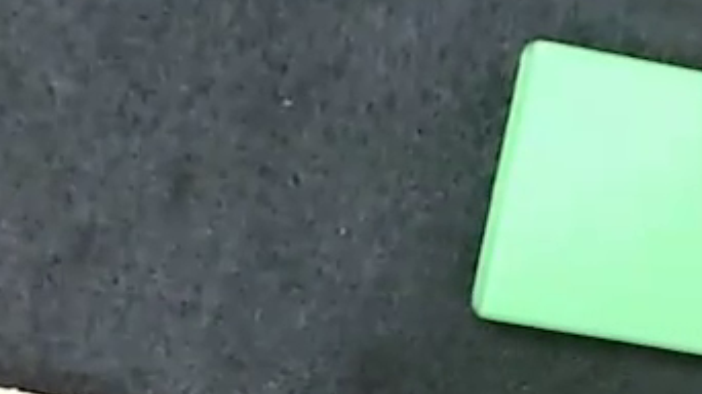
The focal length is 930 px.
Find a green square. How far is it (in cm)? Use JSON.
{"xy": [643, 202], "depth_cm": 12.0}
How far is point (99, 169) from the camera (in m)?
0.13
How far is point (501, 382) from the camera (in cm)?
13.4
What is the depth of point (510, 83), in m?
0.13
